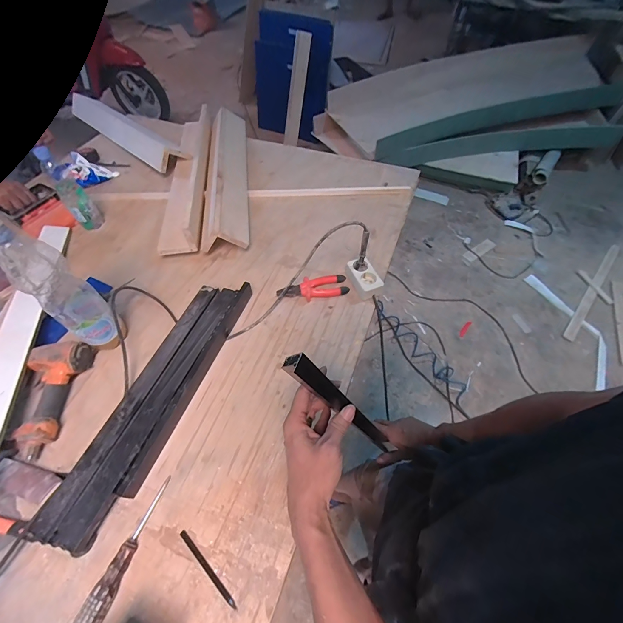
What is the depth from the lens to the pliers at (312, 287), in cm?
80.9
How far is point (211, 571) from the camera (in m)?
0.514
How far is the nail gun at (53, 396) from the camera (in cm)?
63.9
